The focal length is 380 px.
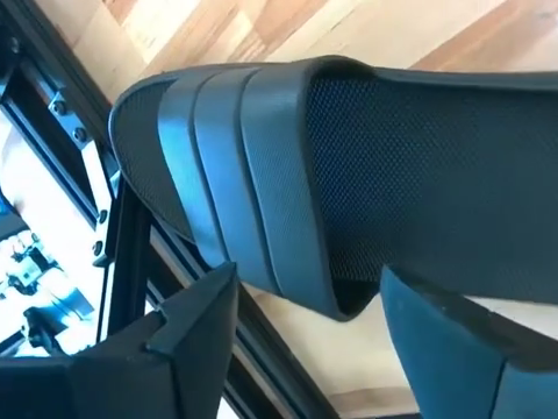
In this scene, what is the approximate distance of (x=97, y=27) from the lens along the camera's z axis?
0.237 m

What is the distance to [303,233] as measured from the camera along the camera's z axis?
163 mm

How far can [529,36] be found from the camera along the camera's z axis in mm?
158

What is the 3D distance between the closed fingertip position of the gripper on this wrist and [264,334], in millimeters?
202

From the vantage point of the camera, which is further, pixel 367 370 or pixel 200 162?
pixel 367 370

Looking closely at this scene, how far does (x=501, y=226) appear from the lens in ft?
0.573

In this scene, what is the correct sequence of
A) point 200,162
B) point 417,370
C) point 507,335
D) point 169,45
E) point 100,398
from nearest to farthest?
point 100,398 → point 507,335 → point 417,370 → point 200,162 → point 169,45

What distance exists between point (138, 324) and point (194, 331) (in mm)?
10

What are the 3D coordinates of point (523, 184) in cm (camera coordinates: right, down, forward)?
(10.6, -1.1, 16.2)

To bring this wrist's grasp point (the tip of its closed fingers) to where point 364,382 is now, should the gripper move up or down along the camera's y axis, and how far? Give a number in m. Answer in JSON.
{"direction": "down", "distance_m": 0.114}

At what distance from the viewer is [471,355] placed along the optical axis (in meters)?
0.066

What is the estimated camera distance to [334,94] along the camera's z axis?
16.6cm

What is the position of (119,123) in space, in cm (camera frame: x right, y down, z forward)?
(-9.8, -5.2, 22.9)

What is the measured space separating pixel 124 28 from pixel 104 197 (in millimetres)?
110

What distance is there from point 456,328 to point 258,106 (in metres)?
0.107

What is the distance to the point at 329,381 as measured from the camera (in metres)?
0.305

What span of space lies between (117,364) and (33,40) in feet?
0.899

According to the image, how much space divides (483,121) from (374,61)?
60 mm

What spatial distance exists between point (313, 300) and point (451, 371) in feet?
0.358

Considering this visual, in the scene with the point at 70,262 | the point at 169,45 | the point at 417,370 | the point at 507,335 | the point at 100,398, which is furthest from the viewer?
the point at 70,262

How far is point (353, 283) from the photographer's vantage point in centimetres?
21.5

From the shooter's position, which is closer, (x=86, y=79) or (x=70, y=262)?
(x=86, y=79)

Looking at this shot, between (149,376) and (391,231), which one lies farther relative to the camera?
(391,231)

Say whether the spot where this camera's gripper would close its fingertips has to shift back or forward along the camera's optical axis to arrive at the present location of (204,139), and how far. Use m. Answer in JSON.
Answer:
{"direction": "forward", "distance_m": 0.056}

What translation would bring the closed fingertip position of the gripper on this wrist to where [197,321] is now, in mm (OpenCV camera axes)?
(-25, 1, -39)

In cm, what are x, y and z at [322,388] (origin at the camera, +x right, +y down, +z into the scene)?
(3.6, 14.9, 31.1)

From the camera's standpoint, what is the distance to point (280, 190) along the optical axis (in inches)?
6.25
